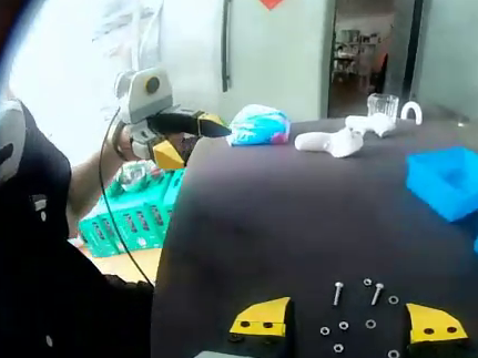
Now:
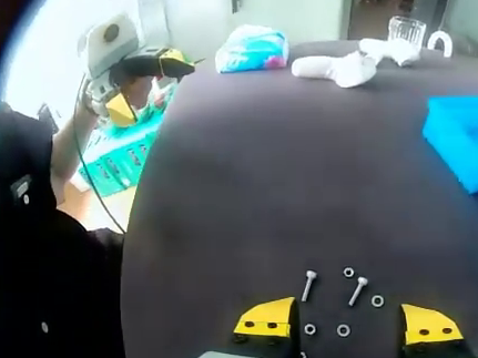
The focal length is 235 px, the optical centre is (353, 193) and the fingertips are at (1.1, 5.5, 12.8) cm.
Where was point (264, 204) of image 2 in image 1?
[289, 244]
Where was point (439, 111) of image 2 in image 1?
[417, 164]
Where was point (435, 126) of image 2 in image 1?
[415, 177]
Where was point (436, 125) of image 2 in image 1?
[416, 176]
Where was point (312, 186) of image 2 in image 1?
[326, 229]
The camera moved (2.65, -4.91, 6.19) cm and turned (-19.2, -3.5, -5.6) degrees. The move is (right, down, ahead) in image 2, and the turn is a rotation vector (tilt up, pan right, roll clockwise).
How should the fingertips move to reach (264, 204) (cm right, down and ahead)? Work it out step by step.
Same point in image 1: (289, 244)
Lens distortion: small
Corrected for the turn = (289, 244) rotated by (19.2, 3.5, 5.6) degrees = (304, 159)
Disparity in y = 159 - 204 = -45 px
Pixels from centre = 159 - 193 = -34 px
Depth = (focal length * move down - pixels from centre * move ahead) / disparity = (235 * (-4.91) - (-34) * 6.19) / (-45) = (-1153.85 - (-210.46)) / (-45) = -943.39 / (-45) = 21.0 cm
Right of the camera ≈ -8.3 cm
Down from the camera ≈ 1.0 cm
From the fingertips = (right, down, depth) - fingertips = (-8.3, 1.0, 21.0) - (1.1, 5.5, 12.8) = (-9.4, -4.5, 8.2) cm
Would the fingertips close on that exact spot? no
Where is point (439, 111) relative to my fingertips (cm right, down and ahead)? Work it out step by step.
Same point in image 1: (417, 164)
Lens distortion: too large to triangulate
Depth by eye ≈ 25.2 cm
Right of the camera ≈ 10.1 cm
Down from the camera ≈ -9.7 cm
From the fingertips = (right, down, depth) - fingertips = (10.1, -9.7, 25.2) - (1.1, 5.5, 12.8) = (9.0, -15.2, 12.4) cm
Would the fingertips close on that exact spot? no
